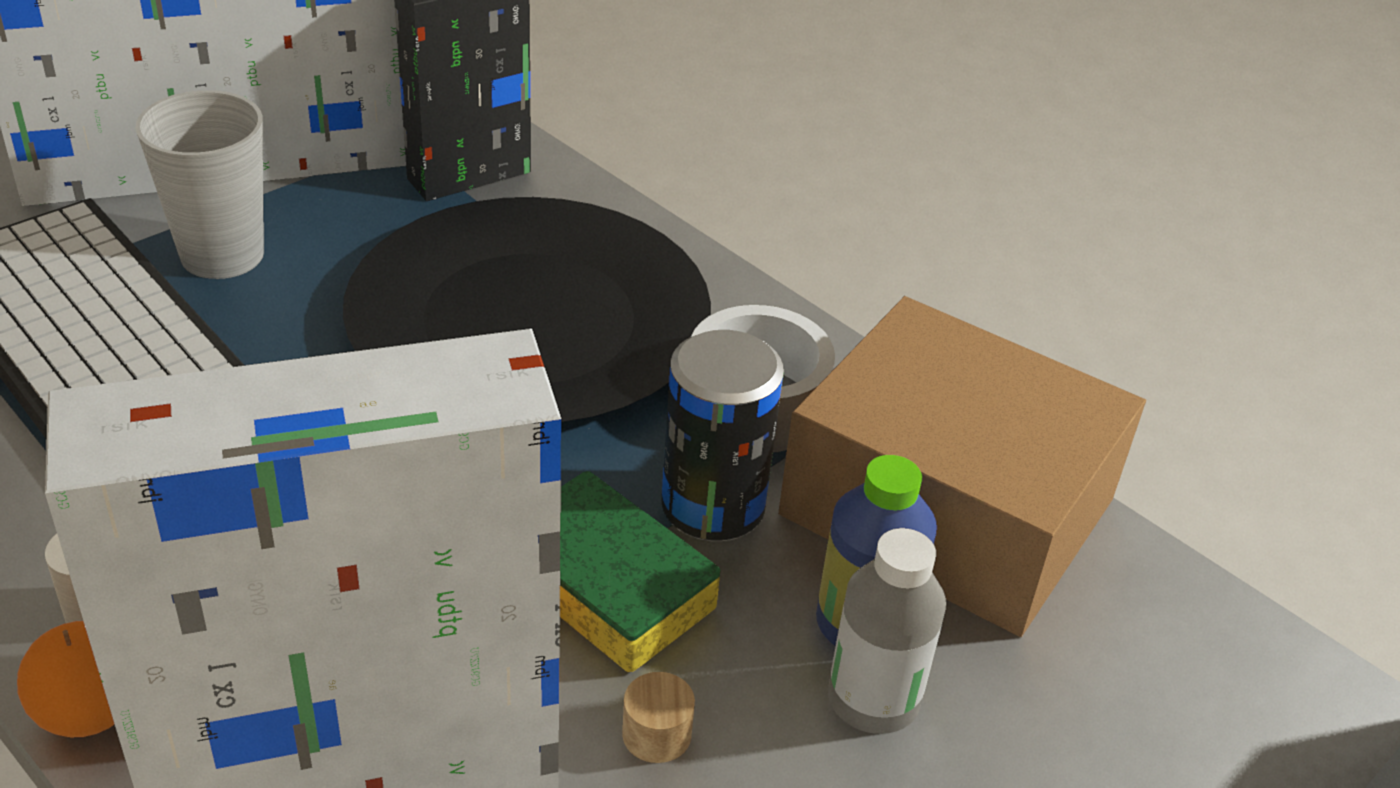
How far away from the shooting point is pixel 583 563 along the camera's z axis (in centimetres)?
89.4

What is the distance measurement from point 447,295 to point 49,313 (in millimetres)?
270

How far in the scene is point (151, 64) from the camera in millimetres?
1133

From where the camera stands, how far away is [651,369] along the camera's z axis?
1.059m

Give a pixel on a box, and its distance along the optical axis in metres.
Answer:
(976,450), 0.910 metres

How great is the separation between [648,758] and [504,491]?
0.279 meters

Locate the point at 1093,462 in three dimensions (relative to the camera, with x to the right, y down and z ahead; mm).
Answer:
(231, 40, 908)

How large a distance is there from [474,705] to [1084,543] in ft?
1.482

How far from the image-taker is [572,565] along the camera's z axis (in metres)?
0.893

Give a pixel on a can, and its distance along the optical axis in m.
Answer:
[720, 434], 0.896 m

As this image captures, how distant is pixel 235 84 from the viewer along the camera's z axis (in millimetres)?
1163

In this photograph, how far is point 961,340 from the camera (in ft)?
3.237

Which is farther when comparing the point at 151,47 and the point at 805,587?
the point at 151,47

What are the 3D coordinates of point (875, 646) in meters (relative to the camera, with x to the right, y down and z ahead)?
(0.092, 0.133, 0.815)

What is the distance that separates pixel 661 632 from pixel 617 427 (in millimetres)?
194

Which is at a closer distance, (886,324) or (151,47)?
(886,324)

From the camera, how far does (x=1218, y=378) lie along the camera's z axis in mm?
2372

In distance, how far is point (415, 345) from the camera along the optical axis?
0.620m

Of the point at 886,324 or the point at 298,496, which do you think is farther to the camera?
the point at 886,324
